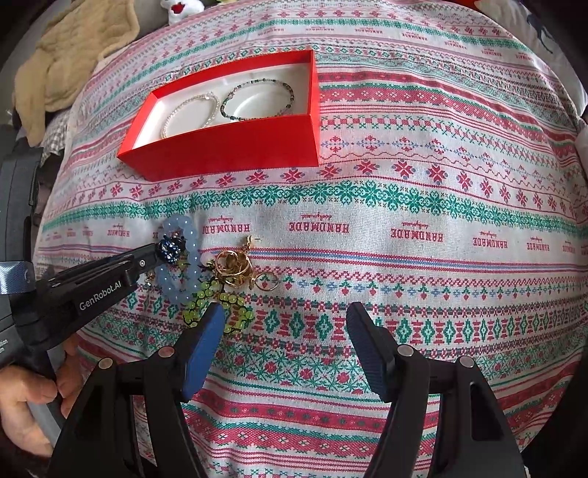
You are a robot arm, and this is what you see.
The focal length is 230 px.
I'd like the distance from the camera to the point at column 349, row 297. I need it in cm. Number only.
Answer:
14.5
Measure how far the point at column 193, row 372 and the point at column 401, row 269 are from each other. I need it in cm. Number only.
Answer:
13.8
What's the distance from my viewpoint to the point at column 353, row 66 in cm? Number only.
Answer:
18.2
